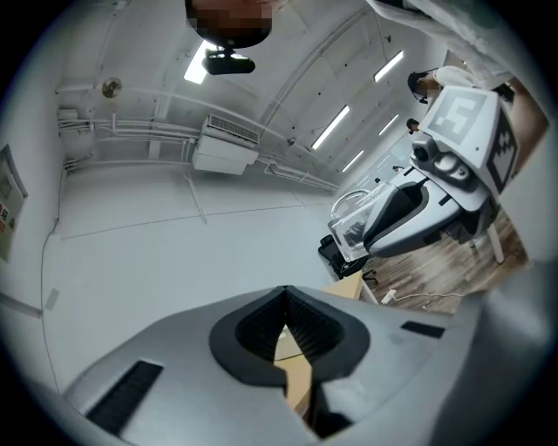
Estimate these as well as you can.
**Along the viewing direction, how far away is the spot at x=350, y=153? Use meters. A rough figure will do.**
4.93 meters.

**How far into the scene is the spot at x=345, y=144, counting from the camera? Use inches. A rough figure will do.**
184 inches.

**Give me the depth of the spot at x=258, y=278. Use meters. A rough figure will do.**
1.44 meters.

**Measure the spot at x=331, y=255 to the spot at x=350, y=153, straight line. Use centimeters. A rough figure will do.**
488 centimeters.

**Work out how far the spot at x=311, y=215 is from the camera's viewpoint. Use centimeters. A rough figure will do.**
333 centimeters.

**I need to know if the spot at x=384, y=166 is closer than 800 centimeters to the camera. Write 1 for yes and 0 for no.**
1

